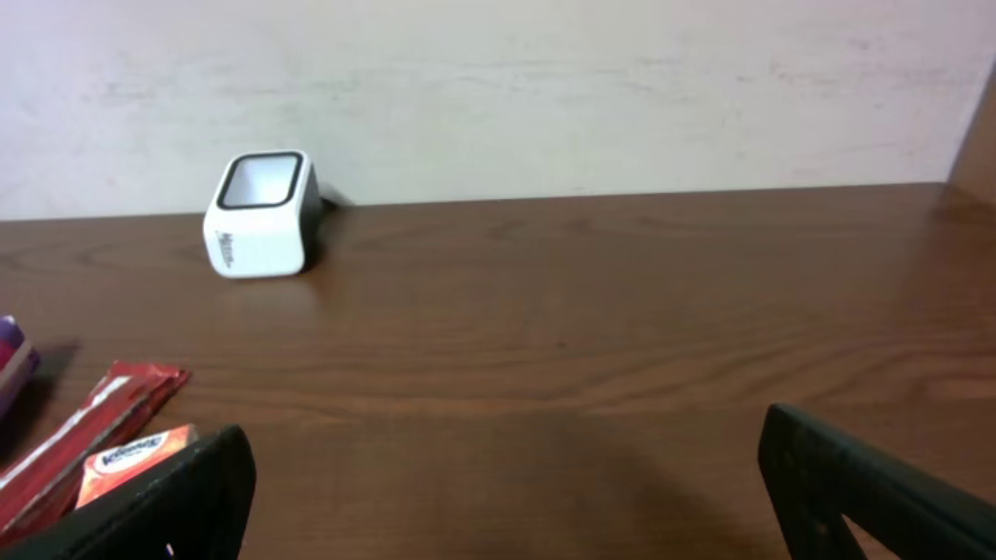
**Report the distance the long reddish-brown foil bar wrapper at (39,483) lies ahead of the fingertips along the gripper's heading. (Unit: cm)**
Roughly 12.1 centimeters.

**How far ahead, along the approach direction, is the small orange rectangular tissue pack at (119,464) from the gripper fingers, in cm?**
Roughly 12.5 centimeters.

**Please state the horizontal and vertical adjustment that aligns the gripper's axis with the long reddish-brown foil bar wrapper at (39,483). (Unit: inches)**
Left by 9.4 inches, down by 5.4 inches.

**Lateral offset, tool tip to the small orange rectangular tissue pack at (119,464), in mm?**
Left by 197 millimeters.

